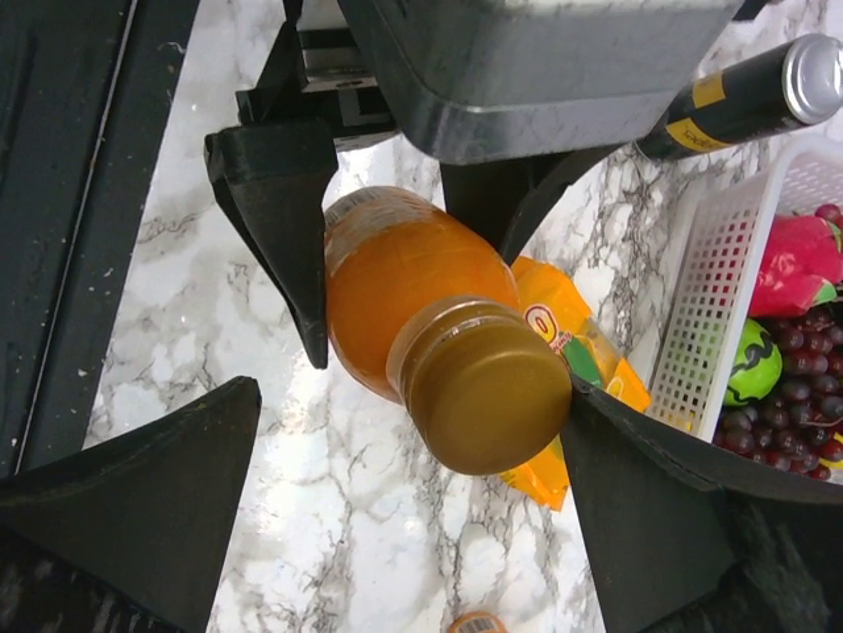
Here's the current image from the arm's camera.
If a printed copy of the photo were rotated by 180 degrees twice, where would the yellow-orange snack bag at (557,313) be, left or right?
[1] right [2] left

1

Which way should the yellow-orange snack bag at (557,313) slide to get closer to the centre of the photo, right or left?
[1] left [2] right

1

